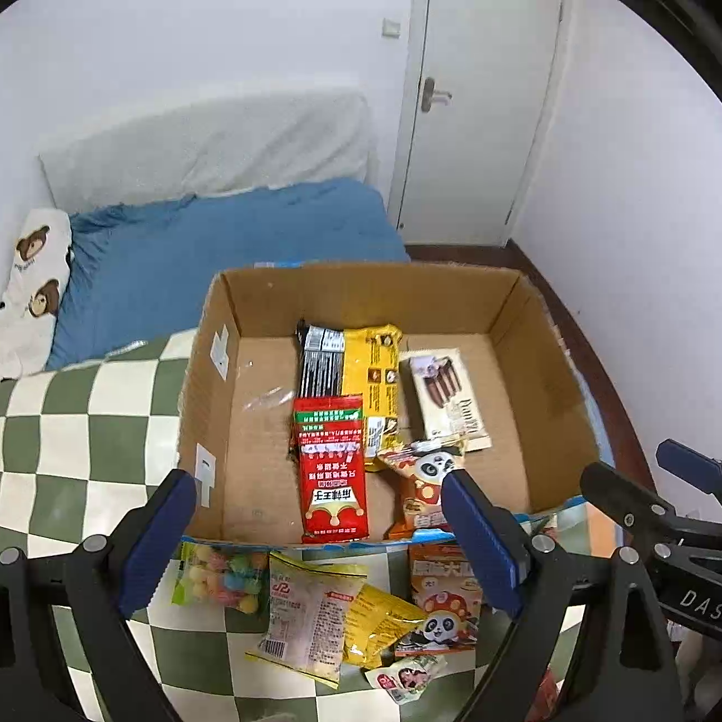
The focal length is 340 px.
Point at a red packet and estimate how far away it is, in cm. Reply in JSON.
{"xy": [328, 422], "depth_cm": 29.1}
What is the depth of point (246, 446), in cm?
33.0
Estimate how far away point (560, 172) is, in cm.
124.4
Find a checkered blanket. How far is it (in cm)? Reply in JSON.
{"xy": [65, 450], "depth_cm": 29.8}
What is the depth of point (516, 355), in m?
0.34
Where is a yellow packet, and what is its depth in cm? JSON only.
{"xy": [371, 349], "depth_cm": 34.7}
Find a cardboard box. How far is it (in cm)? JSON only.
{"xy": [488, 314], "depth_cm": 36.8}
